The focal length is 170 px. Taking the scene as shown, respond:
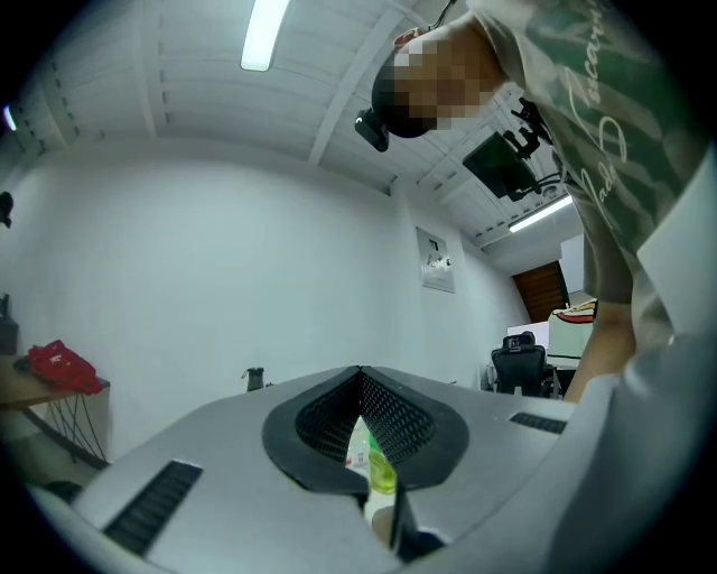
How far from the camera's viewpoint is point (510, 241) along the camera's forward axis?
9.042 ft

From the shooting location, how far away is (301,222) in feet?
4.00

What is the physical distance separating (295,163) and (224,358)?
1.68 metres

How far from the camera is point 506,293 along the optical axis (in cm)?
326.4

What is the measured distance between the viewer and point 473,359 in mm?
1452

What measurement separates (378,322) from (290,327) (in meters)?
0.64

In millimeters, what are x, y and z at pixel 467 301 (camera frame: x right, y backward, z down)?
(1183, -1643, 164)

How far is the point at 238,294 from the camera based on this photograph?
0.89 m

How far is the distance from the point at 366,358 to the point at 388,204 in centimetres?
157.7

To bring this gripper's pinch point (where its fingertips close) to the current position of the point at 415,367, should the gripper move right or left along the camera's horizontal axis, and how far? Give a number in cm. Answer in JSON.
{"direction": "right", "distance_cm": 42.8}

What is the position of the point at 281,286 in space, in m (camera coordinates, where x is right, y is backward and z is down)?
(-0.482, -1.032, 0.004)

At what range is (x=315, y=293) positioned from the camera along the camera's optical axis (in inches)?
44.24

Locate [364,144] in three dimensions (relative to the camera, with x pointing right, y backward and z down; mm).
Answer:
(72, -1421, -1425)

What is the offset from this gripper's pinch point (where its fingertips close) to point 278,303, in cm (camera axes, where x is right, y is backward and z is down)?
(-49.6, -88.4, 5.5)

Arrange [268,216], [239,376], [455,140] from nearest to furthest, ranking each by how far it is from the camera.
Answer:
1. [239,376]
2. [268,216]
3. [455,140]

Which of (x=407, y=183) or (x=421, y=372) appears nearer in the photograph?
(x=421, y=372)

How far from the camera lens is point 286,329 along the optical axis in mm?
974

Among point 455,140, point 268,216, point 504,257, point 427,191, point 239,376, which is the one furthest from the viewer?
point 504,257

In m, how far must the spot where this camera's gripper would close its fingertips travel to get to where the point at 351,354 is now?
1.10

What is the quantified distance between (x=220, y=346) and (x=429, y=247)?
180.9 centimetres

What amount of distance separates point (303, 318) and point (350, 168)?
5.453ft

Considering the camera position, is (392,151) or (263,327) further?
(392,151)

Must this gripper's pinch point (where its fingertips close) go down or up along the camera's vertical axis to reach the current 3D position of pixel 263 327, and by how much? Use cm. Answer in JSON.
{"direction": "down", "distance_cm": 19.5}

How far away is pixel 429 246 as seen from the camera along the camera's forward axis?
5.126ft

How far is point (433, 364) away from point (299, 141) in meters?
2.33

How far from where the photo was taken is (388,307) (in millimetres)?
1375
